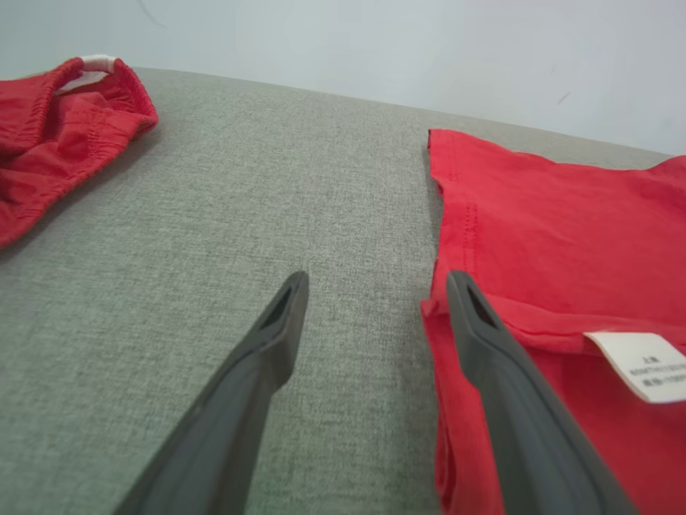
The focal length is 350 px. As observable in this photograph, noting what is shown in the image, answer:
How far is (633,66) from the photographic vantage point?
422mm

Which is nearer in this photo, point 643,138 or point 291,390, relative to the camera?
point 291,390

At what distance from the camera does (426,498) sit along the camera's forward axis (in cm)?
9.8

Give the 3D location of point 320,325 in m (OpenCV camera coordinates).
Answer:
(-0.008, 0.025, 0.130)

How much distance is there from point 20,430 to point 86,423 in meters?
0.02

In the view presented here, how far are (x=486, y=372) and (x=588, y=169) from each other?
0.773ft

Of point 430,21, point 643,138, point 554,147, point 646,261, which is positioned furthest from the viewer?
point 643,138

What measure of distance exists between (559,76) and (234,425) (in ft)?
1.86

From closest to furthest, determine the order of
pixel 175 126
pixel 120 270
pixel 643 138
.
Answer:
pixel 120 270 < pixel 175 126 < pixel 643 138

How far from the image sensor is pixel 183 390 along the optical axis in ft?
0.37

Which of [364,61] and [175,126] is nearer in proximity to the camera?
[175,126]

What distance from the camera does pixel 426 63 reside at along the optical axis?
0.45m

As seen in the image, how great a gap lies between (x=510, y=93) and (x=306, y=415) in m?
0.51

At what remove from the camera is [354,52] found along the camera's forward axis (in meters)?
0.45

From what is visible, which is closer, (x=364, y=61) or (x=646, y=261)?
(x=646, y=261)

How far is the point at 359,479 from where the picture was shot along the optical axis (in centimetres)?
10.1

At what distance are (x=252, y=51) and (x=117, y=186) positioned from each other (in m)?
0.37

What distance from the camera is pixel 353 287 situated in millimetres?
143

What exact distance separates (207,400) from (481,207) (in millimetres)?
155

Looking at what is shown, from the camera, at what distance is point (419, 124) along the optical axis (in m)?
0.28

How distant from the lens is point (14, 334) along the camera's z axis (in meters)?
0.12

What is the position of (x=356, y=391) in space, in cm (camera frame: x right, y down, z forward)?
(0.5, 4.4, 11.6)

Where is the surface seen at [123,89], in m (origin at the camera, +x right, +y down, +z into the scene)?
(-0.134, -0.102, 0.216)
